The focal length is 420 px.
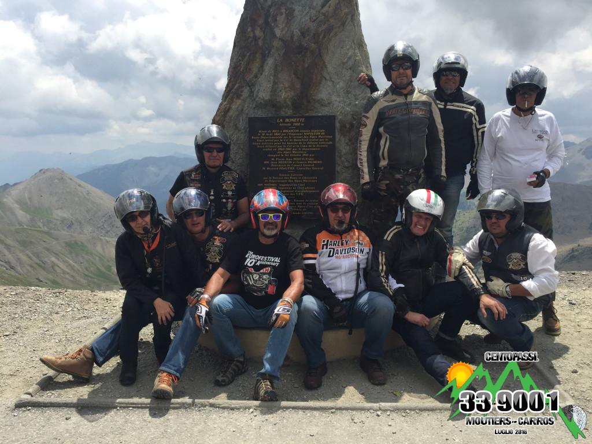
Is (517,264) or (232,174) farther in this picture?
(232,174)

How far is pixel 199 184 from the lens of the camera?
6781 millimetres

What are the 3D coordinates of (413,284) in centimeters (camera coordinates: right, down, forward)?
(162, 86, 575)

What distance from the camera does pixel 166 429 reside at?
14.8ft

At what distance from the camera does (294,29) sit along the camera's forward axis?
7312 mm

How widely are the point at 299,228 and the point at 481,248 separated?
10.1 ft

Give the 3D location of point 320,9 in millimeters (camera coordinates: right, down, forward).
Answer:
(427, -3693, 7254)

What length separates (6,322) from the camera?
8406mm

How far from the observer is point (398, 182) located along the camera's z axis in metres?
6.54

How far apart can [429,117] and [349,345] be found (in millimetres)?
3627

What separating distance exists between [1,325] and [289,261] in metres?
6.56

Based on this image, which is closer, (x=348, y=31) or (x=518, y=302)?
(x=518, y=302)

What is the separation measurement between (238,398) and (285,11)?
6.30 meters

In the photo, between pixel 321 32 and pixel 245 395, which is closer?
pixel 245 395

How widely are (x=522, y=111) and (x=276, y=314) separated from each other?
15.8 feet

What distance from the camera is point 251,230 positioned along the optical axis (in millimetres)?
5742

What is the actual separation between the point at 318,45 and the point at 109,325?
6276 millimetres

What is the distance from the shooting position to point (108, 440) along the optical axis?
14.4ft

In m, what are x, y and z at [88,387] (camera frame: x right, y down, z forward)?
(-2.78, 2.22, 5.59)

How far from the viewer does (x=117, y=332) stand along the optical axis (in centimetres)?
584

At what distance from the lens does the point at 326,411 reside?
475 centimetres
